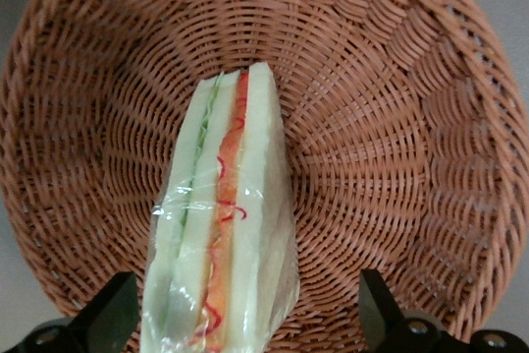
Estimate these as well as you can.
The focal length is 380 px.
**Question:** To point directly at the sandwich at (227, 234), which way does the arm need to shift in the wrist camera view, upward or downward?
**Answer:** up

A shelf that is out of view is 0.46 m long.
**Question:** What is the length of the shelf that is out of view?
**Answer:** The shelf is 0.46 m long.

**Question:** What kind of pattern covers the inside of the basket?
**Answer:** The inside of the basket has a woven pattern of interlaced strands.

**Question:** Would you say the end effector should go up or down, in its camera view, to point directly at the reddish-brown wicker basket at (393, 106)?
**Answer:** up

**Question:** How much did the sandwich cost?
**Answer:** The photo doesn't show a price, so I can't tell how much the sandwich cost.

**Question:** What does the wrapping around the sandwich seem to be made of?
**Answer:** The wrapping seems to be made of thin, clear plastic.

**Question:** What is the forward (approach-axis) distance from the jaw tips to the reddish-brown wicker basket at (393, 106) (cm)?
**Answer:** 6.7

